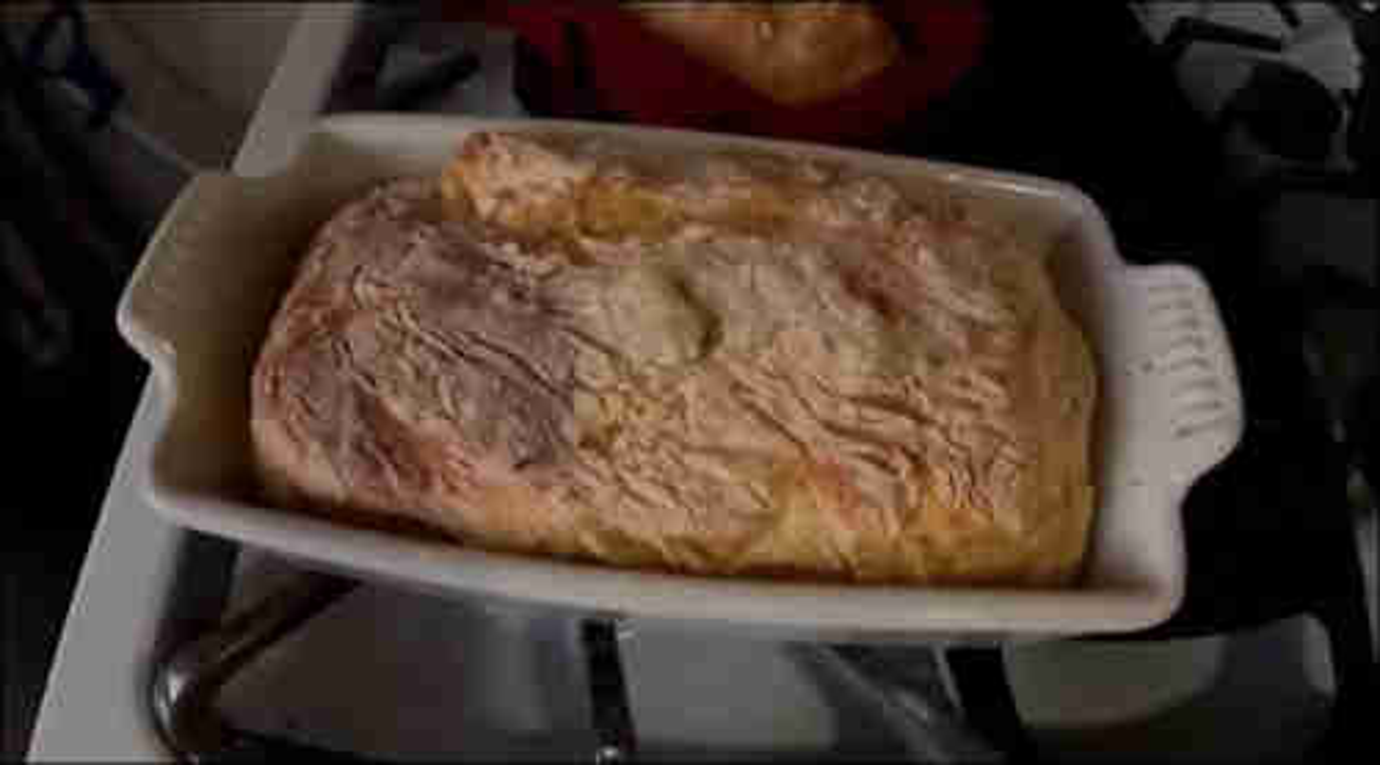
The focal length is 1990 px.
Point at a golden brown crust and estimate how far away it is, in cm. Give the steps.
Location: (685, 374)
Edge pixels: (271, 332), (1091, 407)
Size in pixels = √((1091 - 271)² + (407 - 332)²) = 823 px
Physical size ≈ 23.8 cm
Depth = focal length · physical size / size in pixels = 1990 · 23.8 / 823 = 57.5 cm
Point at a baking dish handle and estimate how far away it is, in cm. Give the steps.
Location: (211, 272)
Edge pixels: (150, 363), (280, 175)
Size in pixels = √((280 - 150)² + (363 - 175)²) = 229 px
Physical size ≈ 6.9 cm
Depth = focal length · physical size / size in pixels = 1990 · 6.9 / 229 = 60.0 cm
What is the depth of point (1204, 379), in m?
0.59
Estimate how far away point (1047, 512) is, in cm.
57.7
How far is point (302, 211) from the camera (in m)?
0.64
